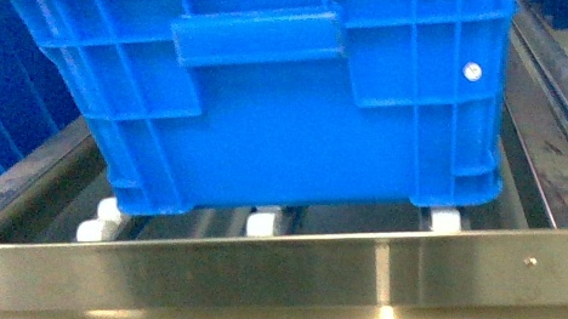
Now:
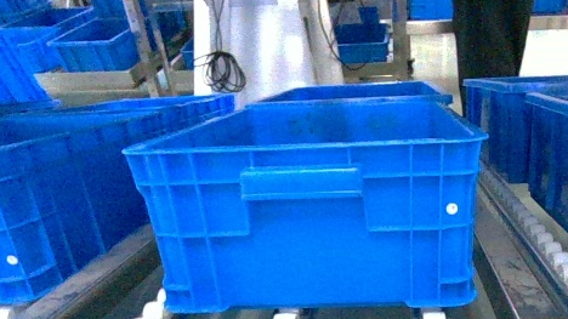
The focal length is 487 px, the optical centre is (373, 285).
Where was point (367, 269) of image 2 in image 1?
[358, 159]
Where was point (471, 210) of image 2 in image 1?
[499, 72]
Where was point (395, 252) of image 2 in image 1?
[394, 136]
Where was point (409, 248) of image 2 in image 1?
[413, 129]
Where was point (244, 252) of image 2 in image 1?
[199, 139]
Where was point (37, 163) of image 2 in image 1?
out of view
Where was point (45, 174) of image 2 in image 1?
out of view
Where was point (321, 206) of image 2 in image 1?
[291, 73]
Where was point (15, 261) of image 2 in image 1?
out of view
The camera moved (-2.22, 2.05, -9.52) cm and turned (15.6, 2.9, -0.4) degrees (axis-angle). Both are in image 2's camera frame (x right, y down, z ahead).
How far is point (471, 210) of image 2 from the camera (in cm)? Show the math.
Same point in image 1: (499, 72)
Lens distortion: small
Corrected for the turn = (499, 72) rotated by (-15.6, -2.9, 0.4) degrees = (466, 219)
Shift in y = 219 − 210 = 9 px, too small to triangulate
Estimated depth ≈ 44.2 cm
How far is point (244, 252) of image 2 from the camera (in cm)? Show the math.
Same point in image 1: (199, 139)
Lens distortion: small
Corrected for the turn = (199, 139) rotated by (-15.6, -2.9, 0.4) degrees = (179, 273)
Shift in x = 179 − 244 = -65 px
Pixels from centre = 179 − 373 = -194 px
Depth = (focal length × move right − pixels from centre × move ahead) ÷ shift = (487 × (-2.22) − (-194) × (-9.52)) ÷ (-65) = (-1081.14 − 1846.88) ÷ (-65) = -2928.02 ÷ (-65) = 45.0 cm
